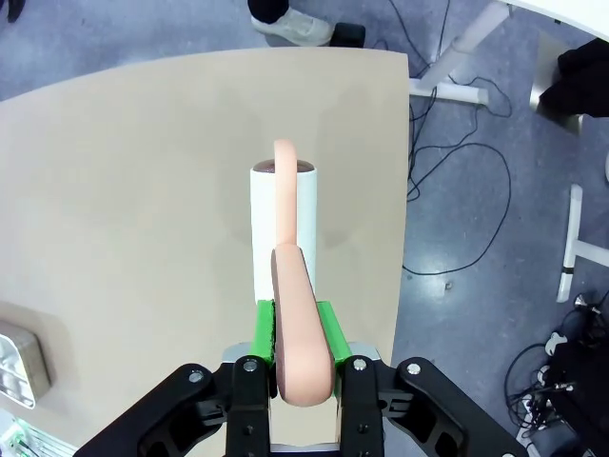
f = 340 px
Question: What's the distance to the tabletop near (144, 190) from the camera position? A rough figure will do. Say it as you would aloud.
Answer: Thirty-six centimetres.

Question: Straight-line distance, the spot at pixel (552, 324) to the tabletop near (144, 190)? A rough figure will do. Say it as you would aloud.
Answer: One hundred seventy-two centimetres.

Question: Give me the depth of the spot at pixel (508, 188). A rough figure will do. Say it as you would aloud.
Answer: One hundred twenty-five centimetres.

Question: The spot at pixel (242, 46) further away than the spot at pixel (335, 208)?
Answer: Yes.

Question: Determine the distance from the spot at pixel (44, 329) to the spot at pixel (508, 188). A rough figure will do. Say it as you would aloud.
Answer: One hundred fifty-three centimetres.

Question: what is distance of the spot at pixel (44, 329) to the camera
A rough figure will do. Say it as you would aloud.
Answer: Forty centimetres.

